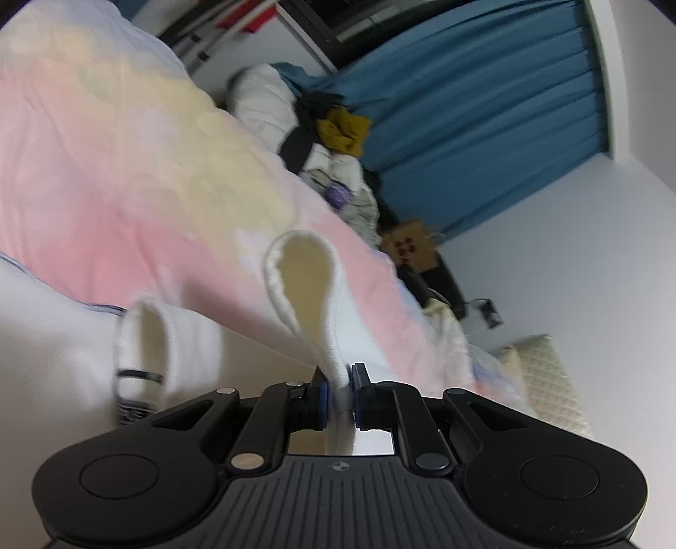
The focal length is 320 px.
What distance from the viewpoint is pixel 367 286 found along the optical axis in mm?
635

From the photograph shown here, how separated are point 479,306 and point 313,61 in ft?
5.922

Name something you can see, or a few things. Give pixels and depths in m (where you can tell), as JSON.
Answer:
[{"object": "pastel bedspread", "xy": [127, 169], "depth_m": 0.229}, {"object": "ribbed cuff", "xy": [315, 296]}]

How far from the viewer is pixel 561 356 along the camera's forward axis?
1.572m

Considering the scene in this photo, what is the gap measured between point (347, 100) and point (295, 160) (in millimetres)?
593

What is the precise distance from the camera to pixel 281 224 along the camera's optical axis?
0.455 meters

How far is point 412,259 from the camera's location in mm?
1964

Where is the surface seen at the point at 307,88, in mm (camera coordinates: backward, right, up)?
(-1189, -154, 896)

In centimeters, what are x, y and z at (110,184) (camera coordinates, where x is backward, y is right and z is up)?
(-20.6, -19.7, 9.1)

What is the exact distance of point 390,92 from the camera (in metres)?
1.364

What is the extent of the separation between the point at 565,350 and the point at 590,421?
47.3 cm

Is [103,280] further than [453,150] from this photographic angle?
No

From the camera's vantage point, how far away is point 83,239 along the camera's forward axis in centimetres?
16.9

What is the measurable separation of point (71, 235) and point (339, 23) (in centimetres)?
176.1

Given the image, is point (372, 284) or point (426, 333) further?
point (426, 333)

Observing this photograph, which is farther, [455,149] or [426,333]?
[455,149]

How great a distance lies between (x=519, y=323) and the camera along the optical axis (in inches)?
72.19

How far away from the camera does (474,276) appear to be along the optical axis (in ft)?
7.118
